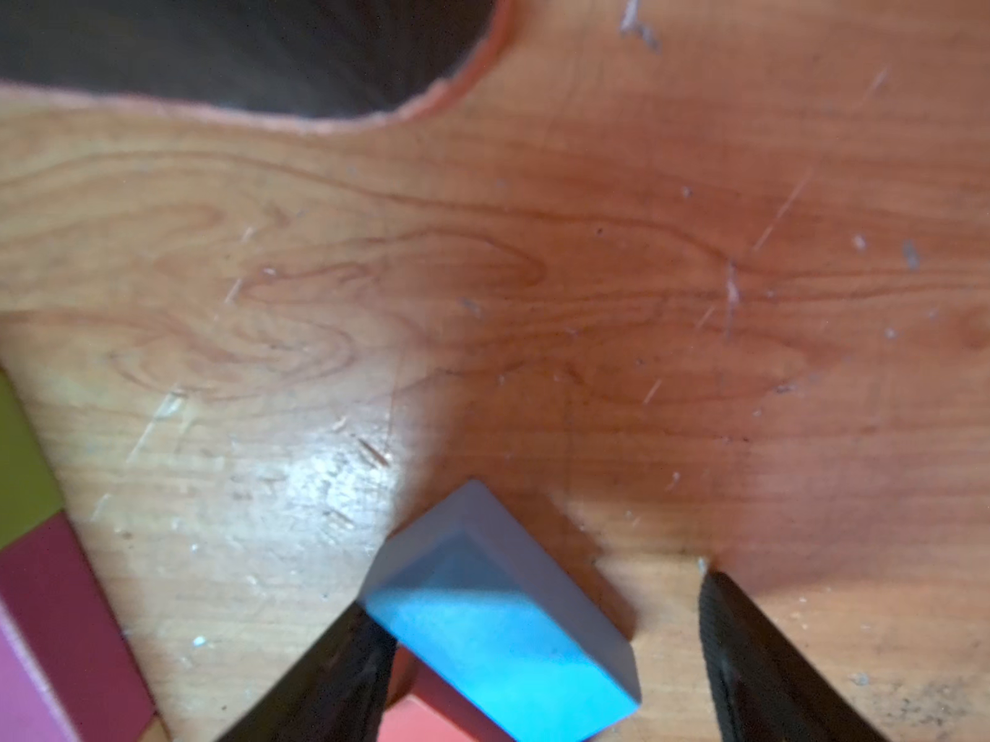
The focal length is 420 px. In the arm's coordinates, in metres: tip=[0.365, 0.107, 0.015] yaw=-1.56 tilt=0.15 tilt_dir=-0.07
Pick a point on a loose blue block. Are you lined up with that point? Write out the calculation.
Loose blue block: pixel (503, 616)
Spot straight below the gripper: (554, 600)
Error right in the picture ≈ -0.011 m
Error up in the picture ≈ 0.009 m, after correcting for the viewing angle (in raw pixels, the point is below the landing spot)
Picture right, in the arm's axes = (cos(yaw), sin(yaw)) = (cos(-1.56), sin(-1.56)) = (0.011, -1.000)
Picture up, in the arm's axes = (-sin(yaw), cos(yaw)) = (1.000, 0.011)
Move = error right × picture right + error up × picture up = -0.011 × (0.011, -1.000) + 0.009 × (1.000, 0.011) = (0.009, 0.011) m
Target = tip + move = (0.365, 0.107) + (0.009, 0.011) = (0.374, 0.118) m
Distance to move = √(0.009² + 0.011²) = 0.014 m
Lined up (within 0.02 m)? 0.014 < 0.02, so yes
